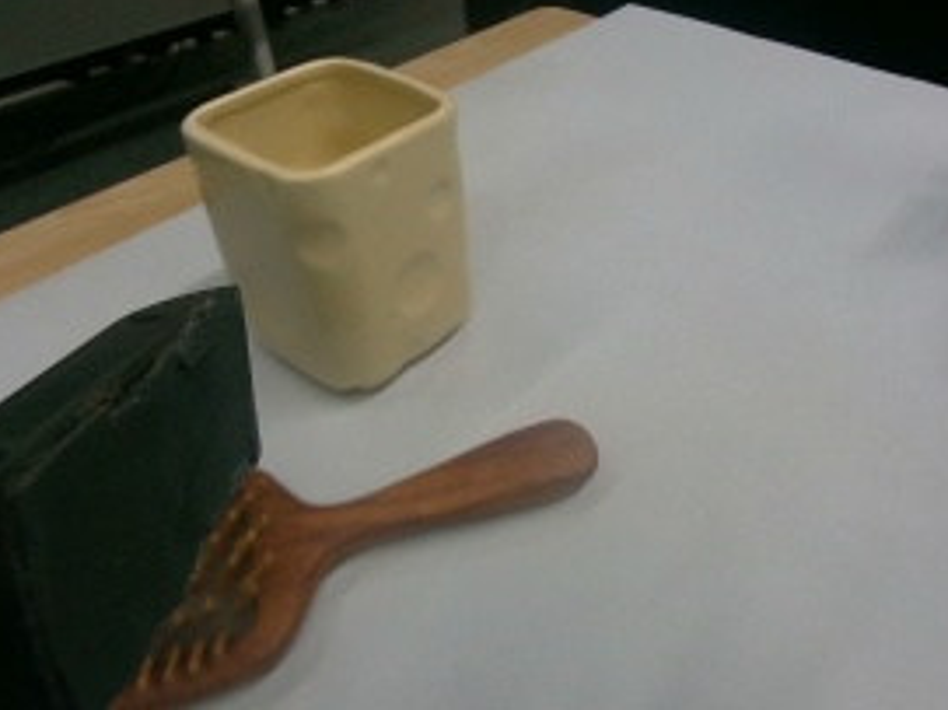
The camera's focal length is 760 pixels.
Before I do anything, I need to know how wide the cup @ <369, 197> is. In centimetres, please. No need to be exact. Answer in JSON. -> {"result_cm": 10}
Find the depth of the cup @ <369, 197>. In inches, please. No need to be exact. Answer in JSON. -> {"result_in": 11}
